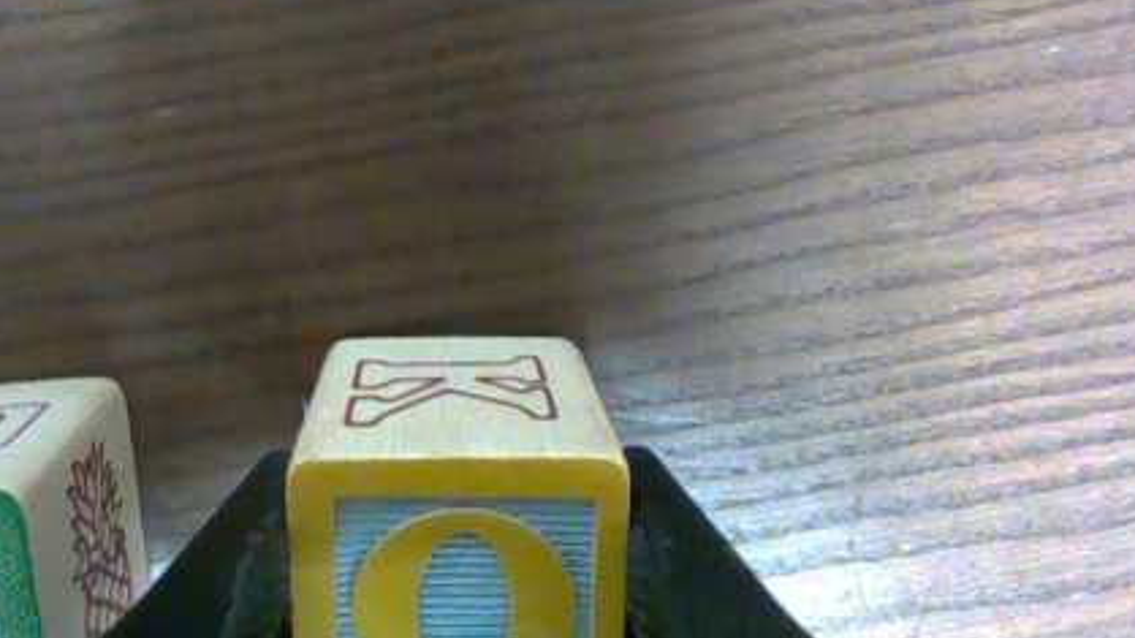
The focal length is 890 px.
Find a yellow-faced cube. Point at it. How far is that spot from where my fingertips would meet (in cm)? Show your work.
Where the fingertips would meet: at (429, 505), depth ≈ 9.5 cm
Yellow-faced cube: at (460, 479), depth ≈ 7.4 cm
Forward = object depth − fingertip depth = 7.4 − 9.5 = -2.1 cm
Right of the fingertips ≈ 0.3 cm
Down from the fingertips ≈ -1.0 cm
Total distance = √(forward² + right² + down²) = √((-2.1)² + 0.3² + (-1.0)²) = 2.3 cm
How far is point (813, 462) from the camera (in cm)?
11.2
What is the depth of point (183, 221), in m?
0.103
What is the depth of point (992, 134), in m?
0.108
